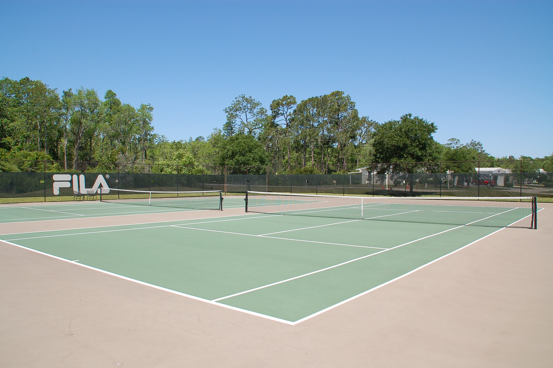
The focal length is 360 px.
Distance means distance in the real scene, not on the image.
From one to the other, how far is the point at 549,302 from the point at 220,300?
4546 millimetres

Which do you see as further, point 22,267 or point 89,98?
point 89,98

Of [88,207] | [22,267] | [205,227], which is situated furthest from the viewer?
[88,207]

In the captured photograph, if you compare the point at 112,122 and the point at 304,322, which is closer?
the point at 304,322

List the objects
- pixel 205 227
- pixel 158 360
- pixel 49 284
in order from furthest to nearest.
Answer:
pixel 205 227 > pixel 49 284 > pixel 158 360

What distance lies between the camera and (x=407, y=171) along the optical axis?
32.7 meters

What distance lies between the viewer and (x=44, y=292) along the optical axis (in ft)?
17.3

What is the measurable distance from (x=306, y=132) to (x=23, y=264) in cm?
5895

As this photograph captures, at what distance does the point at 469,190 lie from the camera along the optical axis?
27.2 m

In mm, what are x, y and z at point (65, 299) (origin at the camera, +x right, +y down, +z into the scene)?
(-2938, 1605, 4973)

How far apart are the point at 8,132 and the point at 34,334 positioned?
65.8m

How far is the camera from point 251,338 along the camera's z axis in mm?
3729

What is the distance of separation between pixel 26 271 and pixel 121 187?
2406cm

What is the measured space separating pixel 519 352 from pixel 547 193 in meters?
27.6

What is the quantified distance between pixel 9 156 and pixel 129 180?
2756 cm

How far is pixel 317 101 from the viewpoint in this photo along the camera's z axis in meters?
62.0

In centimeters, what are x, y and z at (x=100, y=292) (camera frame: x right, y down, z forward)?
(-262, 161, 532)

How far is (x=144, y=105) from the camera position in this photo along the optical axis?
67.1 meters

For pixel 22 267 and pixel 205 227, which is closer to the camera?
pixel 22 267

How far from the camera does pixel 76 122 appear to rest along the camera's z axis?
5897 centimetres

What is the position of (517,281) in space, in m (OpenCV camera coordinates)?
(4.01, 1.62, 5.94)

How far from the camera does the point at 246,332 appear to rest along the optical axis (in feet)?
12.7

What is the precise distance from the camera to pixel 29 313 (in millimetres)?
4449
